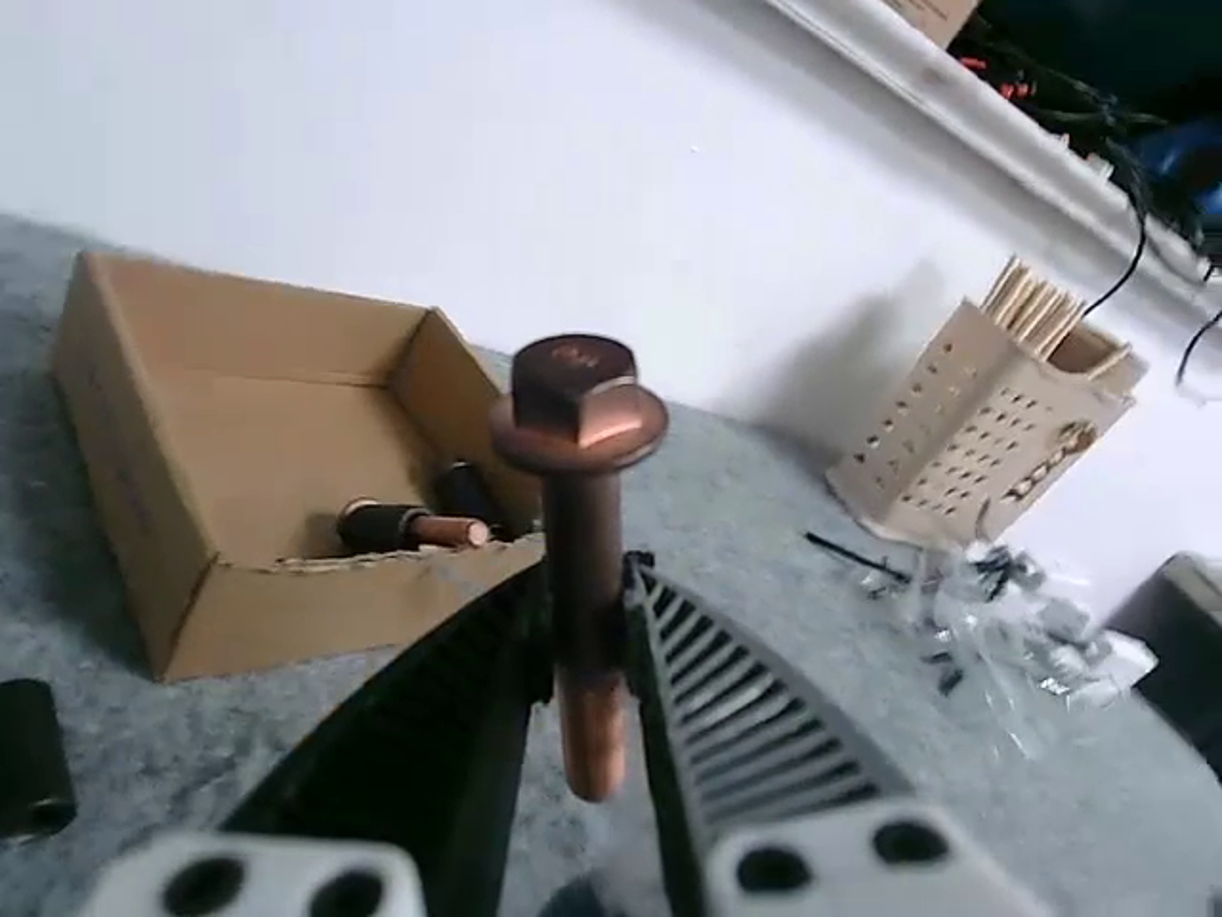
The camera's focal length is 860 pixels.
how wide would u say the cardboard box is
Tell me briefly.
The estimated width of the cardboard box is 15.9 cm.
what is distance of the cardboard box to the camera
Tell me briefly.
The depth of the cardboard box is 25.2 cm.
Depth estimate for the copper bolt, please. Tell me briefly.
In this image, the depth of the copper bolt is roughly 10.8 cm.
